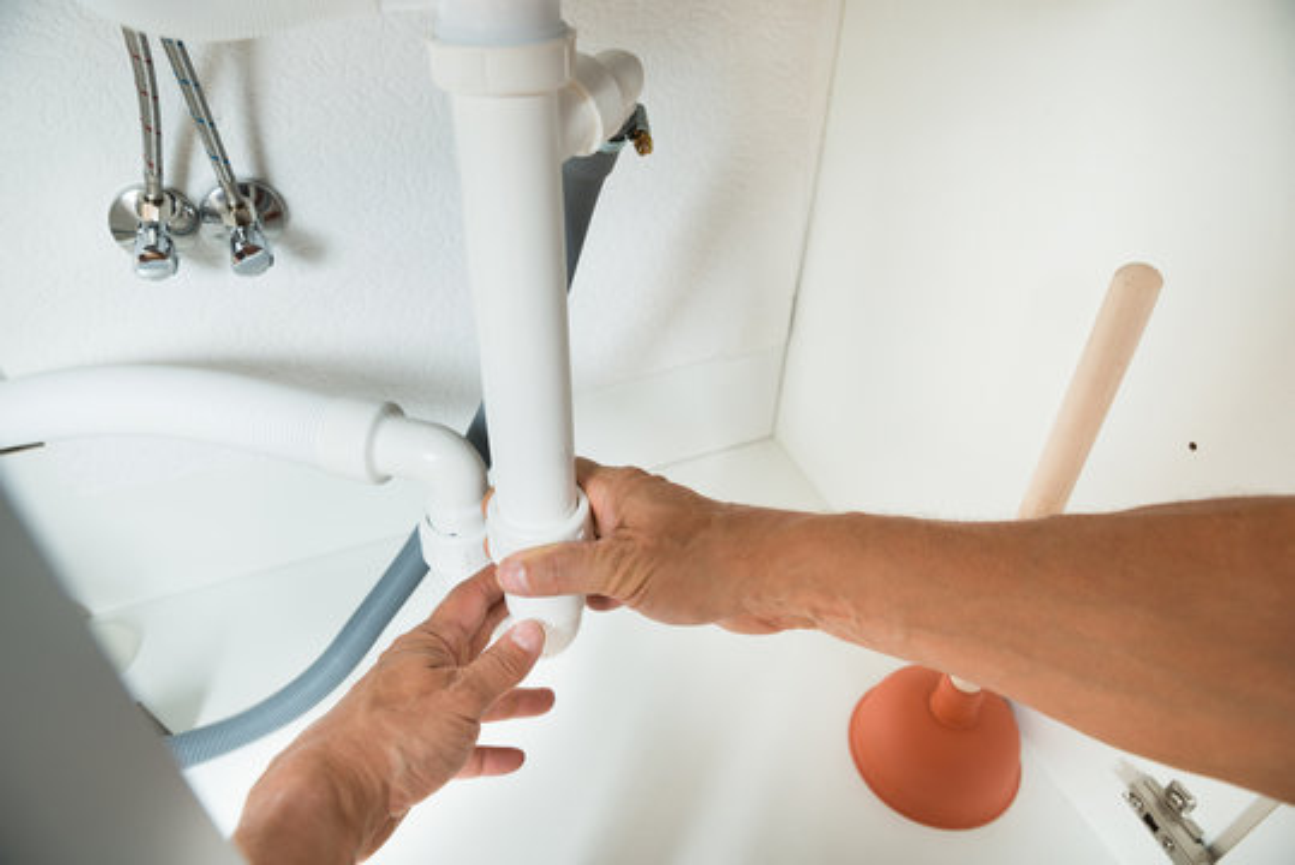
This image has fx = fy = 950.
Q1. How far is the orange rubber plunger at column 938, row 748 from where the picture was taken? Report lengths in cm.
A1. approx. 73.1cm

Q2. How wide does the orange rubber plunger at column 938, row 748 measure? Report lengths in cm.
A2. approx. 14.0cm

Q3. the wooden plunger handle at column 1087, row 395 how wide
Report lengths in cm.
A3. approx. 2.3cm

